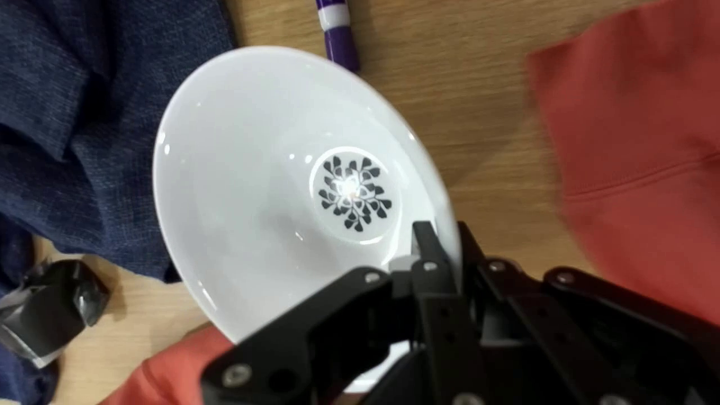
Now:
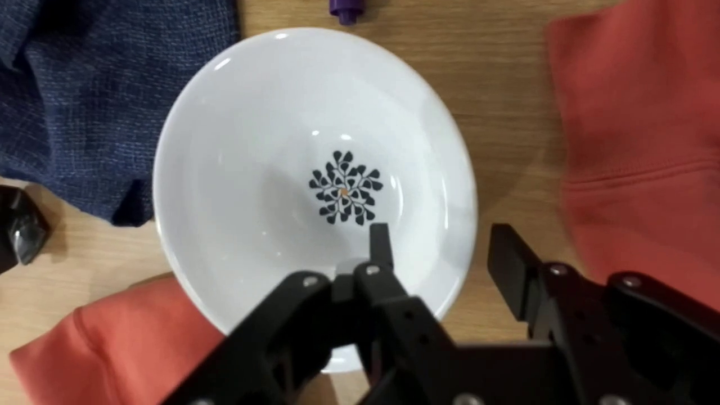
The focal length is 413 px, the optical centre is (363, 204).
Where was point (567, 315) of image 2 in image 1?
on the gripper
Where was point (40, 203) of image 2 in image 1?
[97, 270]
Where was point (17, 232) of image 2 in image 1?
[80, 298]
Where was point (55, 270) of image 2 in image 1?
[118, 328]
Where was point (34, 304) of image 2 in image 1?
[103, 359]
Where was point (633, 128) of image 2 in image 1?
[617, 139]
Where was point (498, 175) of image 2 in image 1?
[503, 194]
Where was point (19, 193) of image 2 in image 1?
[78, 264]
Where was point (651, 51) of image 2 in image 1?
[622, 68]
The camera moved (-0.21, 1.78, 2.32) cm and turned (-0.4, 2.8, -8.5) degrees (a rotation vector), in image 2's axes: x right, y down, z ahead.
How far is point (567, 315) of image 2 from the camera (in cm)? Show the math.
Match in image 1: it moves with the camera, so can't triangulate
Depth by eye ≈ 9.6 cm
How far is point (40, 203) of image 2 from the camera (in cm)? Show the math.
Match in image 1: (97, 270)
Lens distortion: small
Corrected for the turn = (97, 270) rotated by (0.4, -2.8, 8.5) degrees = (61, 226)
Disparity in y = 226 - 203 = 23 px
Pixels from centre = 226 - 204 = 22 px
Depth = (focal length × move down - pixels from centre × move ahead) / disparity = (413 × 1.78 - 22 × 2.32) / 23 = (735.14 - 51.04) / 23 = 684.1 / 23 = 29.7 cm
